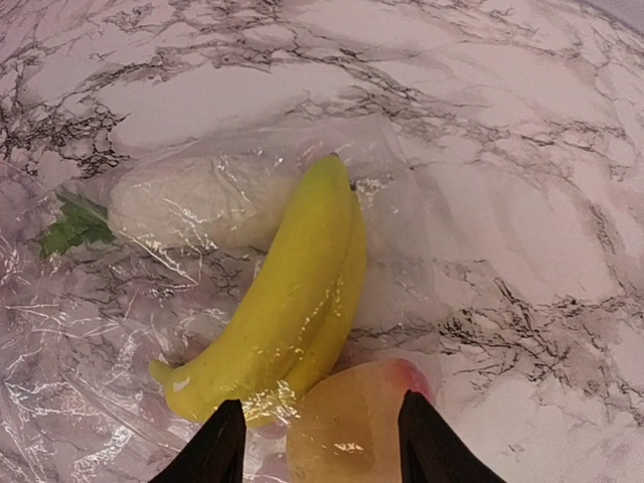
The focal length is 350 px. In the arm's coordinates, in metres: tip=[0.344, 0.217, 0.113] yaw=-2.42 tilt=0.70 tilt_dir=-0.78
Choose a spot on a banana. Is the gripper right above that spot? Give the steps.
Banana: at (278, 317)
Spot straight below the gripper: (326, 384)
Gap right in the picture: about -0.018 m
Gap up in the picture: about 0.029 m
Picture right, in the arm's axes = (cos(yaw), sin(yaw)) = (cos(-2.42), sin(-2.42)) = (-0.751, -0.661)
Picture up, in the arm's axes = (-sin(yaw), cos(yaw)) = (0.661, -0.751)
Move = gap right * picture right + gap up * picture up = -0.018 * (-0.751, -0.661) + 0.029 * (0.661, -0.751) = (0.033, -0.010) m
Goal = tip + move = (0.344, 0.217) + (0.033, -0.010) = (0.377, 0.207) m
Length of the move = sqrt(0.033^2 + (-0.010)^2) = 0.034 m
Lined up (within 0.02 m)? 0.034 >= 0.02, so no
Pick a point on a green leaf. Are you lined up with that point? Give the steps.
Green leaf: at (82, 223)
Spot straight below the gripper: (326, 384)
Gap right in the picture: about -0.186 m
Gap up in the picture: about 0.092 m
Picture right, in the arm's axes = (cos(yaw), sin(yaw)) = (cos(-2.42), sin(-2.42)) = (-0.751, -0.661)
Picture up, in the arm's axes = (-sin(yaw), cos(yaw)) = (0.661, -0.751)
Move = gap right * picture right + gap up * picture up = -0.186 * (-0.751, -0.661) + 0.092 * (0.661, -0.751) = (0.200, 0.054) m
Goal = tip + move = (0.344, 0.217) + (0.200, 0.054) = (0.544, 0.271) m
Length of the move = sqrt(0.200^2 + 0.054^2) = 0.207 m
Lined up (within 0.02 m)? 0.207 >= 0.02, so no
